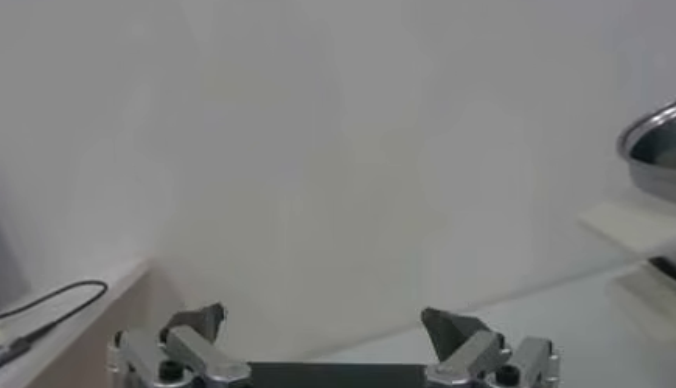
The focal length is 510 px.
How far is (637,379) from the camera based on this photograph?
46.5cm

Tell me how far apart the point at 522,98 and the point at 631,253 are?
0.352m

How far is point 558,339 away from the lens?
553mm

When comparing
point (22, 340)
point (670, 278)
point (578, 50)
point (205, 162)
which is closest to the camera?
point (670, 278)

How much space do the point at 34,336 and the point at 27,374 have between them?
0.060 m

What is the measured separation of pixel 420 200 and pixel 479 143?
0.099 metres

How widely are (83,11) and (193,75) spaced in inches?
6.75

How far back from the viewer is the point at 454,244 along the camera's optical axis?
65.2 centimetres

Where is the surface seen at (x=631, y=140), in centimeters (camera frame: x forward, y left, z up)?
(41.1, -22.6, 4.1)

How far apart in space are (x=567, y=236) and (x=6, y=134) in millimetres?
754

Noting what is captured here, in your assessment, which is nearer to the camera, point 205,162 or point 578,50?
point 578,50

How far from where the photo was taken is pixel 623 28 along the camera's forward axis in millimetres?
599

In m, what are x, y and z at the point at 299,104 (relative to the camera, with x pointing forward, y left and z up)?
(0.644, 0.050, 0.112)

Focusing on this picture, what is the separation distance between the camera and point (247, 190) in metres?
0.666

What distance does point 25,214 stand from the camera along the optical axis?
69.9 centimetres

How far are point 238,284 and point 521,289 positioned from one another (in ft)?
1.192

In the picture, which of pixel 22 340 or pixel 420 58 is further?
pixel 420 58

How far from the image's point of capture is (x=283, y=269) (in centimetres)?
67.7

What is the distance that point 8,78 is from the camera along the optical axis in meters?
0.670

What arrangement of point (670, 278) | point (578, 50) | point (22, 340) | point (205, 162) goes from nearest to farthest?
point (670, 278) < point (22, 340) < point (578, 50) < point (205, 162)

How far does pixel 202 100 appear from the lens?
0.654m

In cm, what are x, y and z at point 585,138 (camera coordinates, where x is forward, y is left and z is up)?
(62.3, -28.9, 6.5)

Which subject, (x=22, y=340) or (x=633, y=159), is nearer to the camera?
(x=633, y=159)
